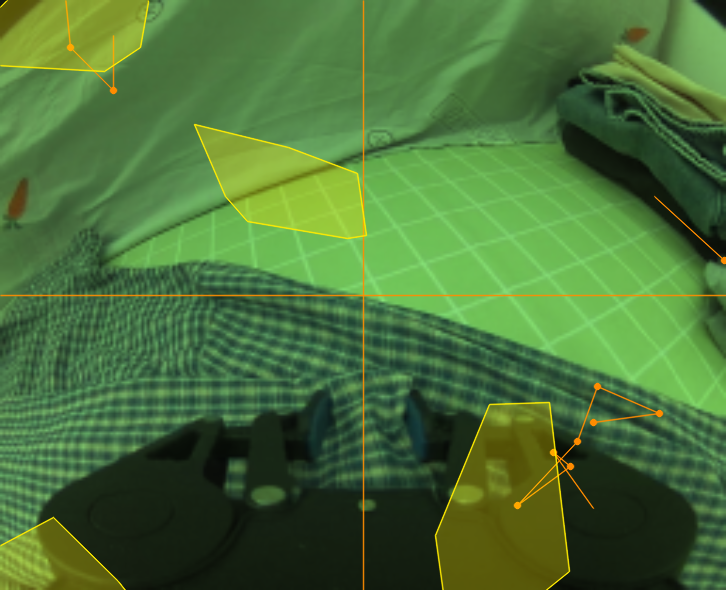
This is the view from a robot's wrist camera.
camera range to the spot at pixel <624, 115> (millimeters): 198
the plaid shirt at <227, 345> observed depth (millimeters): 191
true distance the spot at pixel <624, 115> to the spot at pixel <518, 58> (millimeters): 151
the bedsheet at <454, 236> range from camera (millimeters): 247
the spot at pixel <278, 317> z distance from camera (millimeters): 198
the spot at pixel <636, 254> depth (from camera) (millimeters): 217
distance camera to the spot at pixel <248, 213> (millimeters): 304
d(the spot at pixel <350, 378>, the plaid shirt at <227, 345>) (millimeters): 87
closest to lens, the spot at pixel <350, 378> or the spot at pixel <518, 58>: spot at pixel <350, 378>
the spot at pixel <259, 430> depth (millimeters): 83
